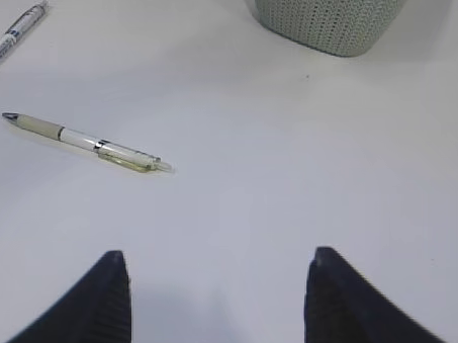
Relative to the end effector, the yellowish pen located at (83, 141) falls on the left.
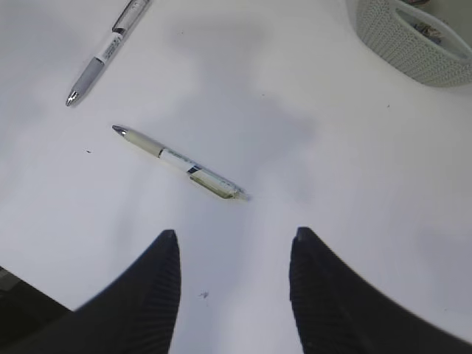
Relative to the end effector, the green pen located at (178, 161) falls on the left.
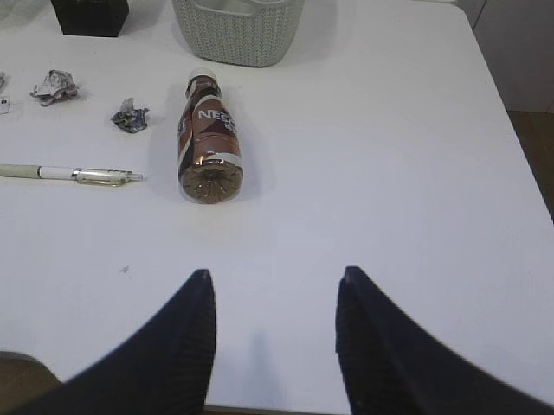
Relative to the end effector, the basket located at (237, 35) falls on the left.
